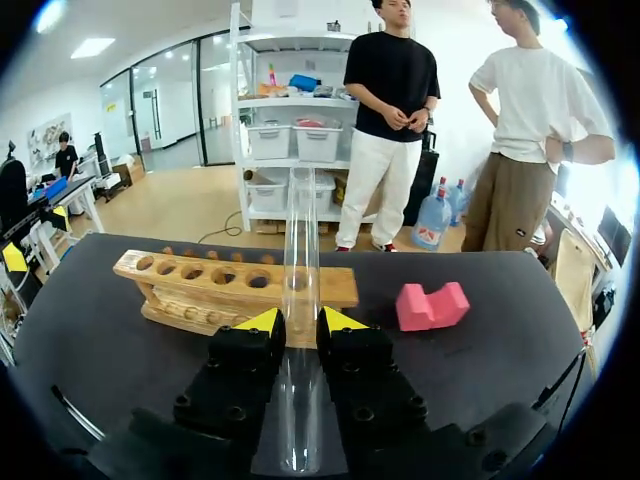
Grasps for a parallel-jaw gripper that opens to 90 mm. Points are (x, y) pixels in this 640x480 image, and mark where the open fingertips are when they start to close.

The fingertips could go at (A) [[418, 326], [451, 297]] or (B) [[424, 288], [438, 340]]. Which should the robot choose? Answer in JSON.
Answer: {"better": "B", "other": "finger_hits_object"}

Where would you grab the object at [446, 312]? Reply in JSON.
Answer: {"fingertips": [[423, 335], [431, 291]]}

